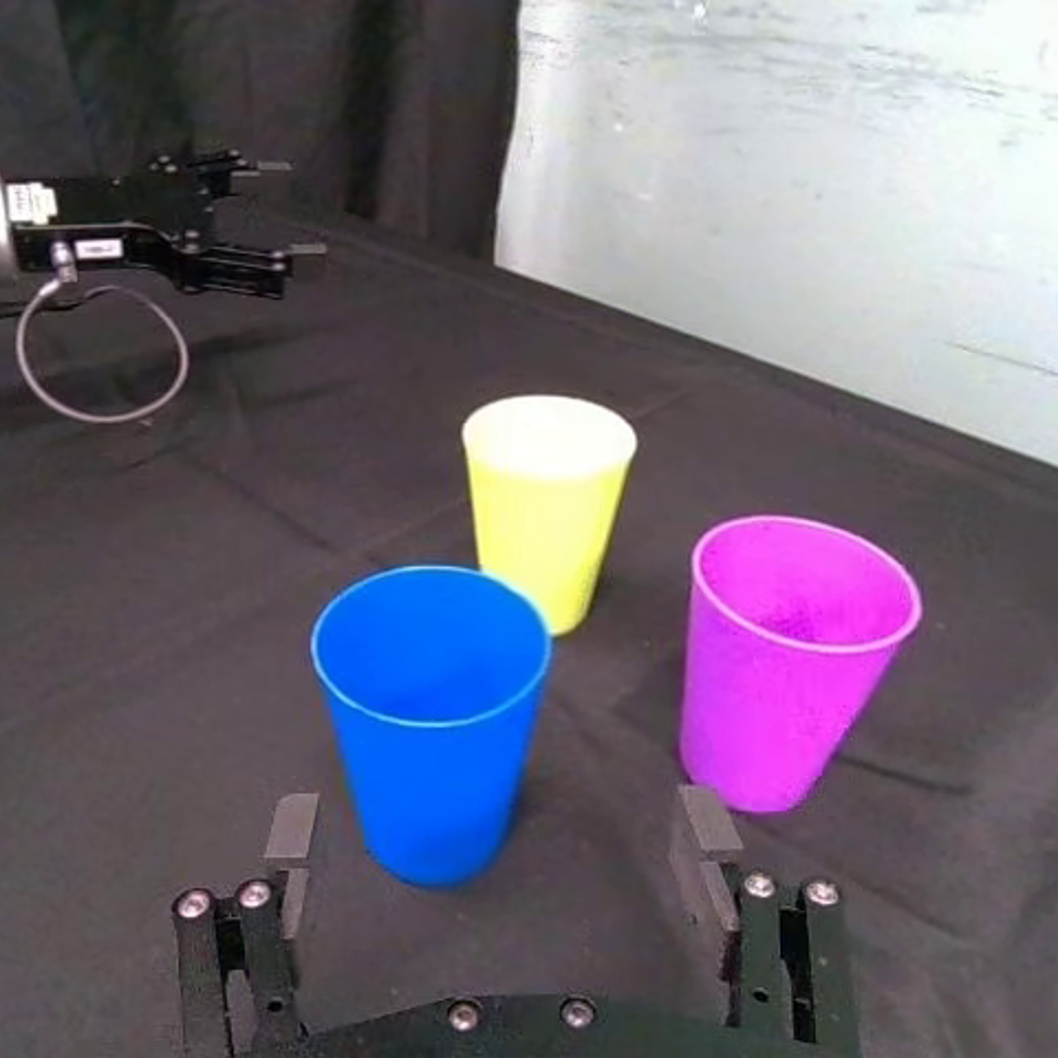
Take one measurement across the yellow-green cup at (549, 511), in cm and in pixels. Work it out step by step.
Physical span ≈ 5.7 cm
Edges: (467, 489), (614, 530)
Span in the image = sqrt((614 - 467)^2 + (530 - 489)^2) = 153 px
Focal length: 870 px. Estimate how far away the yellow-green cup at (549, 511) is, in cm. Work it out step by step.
Depth = focal length * physical span / span in the image = 870 * 5.7 / 153 = 32.4 cm
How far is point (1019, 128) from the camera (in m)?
0.642
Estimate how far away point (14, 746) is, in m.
0.306
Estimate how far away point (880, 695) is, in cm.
32.9
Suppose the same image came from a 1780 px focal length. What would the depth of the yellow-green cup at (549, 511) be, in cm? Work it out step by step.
Depth = focal length * physical span / span in the image = 1780 * 5.7 / 153 = 66.3 cm
